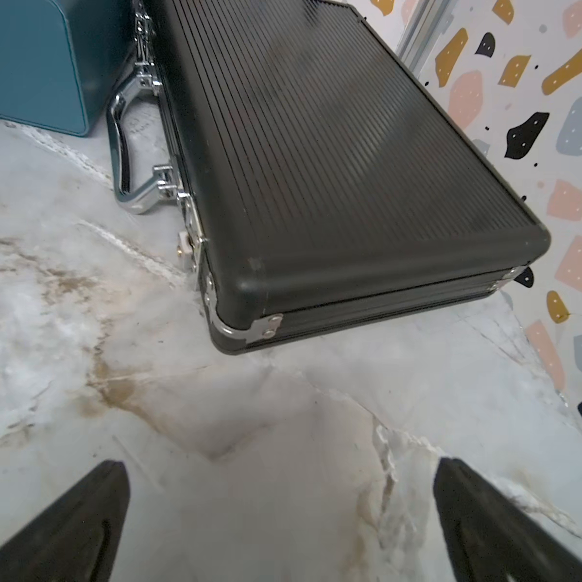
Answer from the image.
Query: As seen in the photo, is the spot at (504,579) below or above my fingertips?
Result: Below.
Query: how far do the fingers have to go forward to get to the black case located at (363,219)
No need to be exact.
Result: 0.09 m.
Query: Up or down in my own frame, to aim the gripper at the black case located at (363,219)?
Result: Up.
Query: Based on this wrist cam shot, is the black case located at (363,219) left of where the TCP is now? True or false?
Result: False.
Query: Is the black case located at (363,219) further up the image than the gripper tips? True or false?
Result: True.
